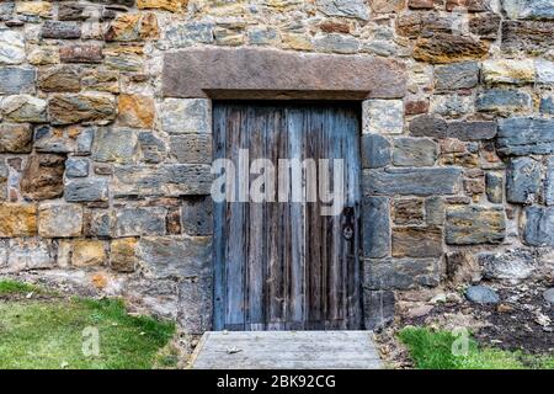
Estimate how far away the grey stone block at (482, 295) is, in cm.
382.0
